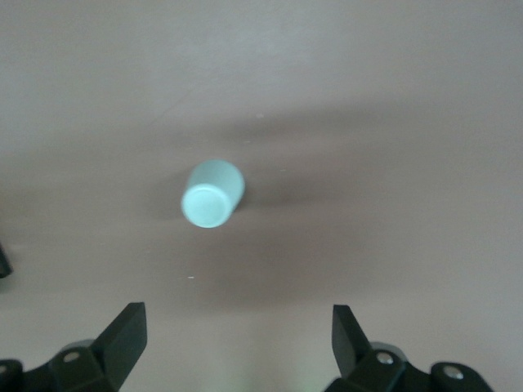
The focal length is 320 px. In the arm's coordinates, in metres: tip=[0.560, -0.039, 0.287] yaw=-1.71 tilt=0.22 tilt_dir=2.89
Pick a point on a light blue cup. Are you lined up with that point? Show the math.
Light blue cup: pixel (215, 188)
Where the gripper would land: (258, 171)
Gap right in the picture ~ -0.047 m
Gap up in the picture ~ 0.003 m
Picture right, in the arm's axes = (cos(yaw), sin(yaw)) = (cos(-1.71), sin(-1.71)) = (-0.139, -0.990)
Picture up, in the arm's axes = (-sin(yaw), cos(yaw)) = (0.990, -0.139)
Move = gap right * picture right + gap up * picture up = -0.047 * (-0.139, -0.990) + 0.003 * (0.990, -0.139) = (0.010, 0.046) m
Target = tip + move = (0.560, -0.039) + (0.010, 0.046) = (0.570, 0.007) m
Length of the move = sqrt(0.010**2 + 0.046**2) = 0.047 m
Lined up (within 0.02 m)? 0.047 >= 0.02, so no
